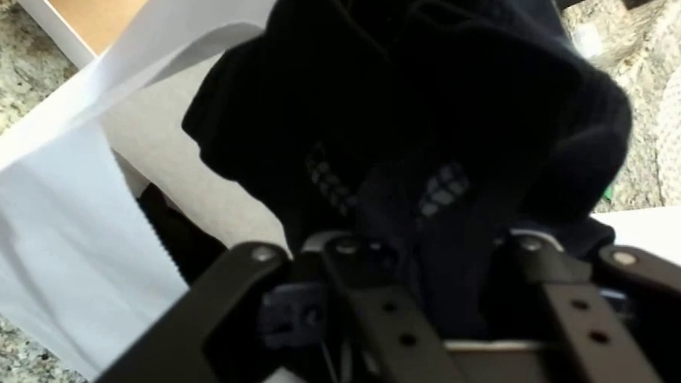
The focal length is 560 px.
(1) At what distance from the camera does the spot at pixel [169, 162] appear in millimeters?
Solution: Estimated at 467 millimeters.
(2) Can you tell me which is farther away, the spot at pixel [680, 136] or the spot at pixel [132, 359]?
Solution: It's the spot at pixel [680, 136].
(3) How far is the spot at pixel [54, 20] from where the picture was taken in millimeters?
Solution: It's roughly 427 millimeters from the lens.
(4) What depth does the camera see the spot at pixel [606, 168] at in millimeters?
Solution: The camera is 142 millimeters from the spot at pixel [606, 168].
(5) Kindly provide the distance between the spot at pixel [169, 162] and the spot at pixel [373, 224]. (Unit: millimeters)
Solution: I get 368 millimeters.
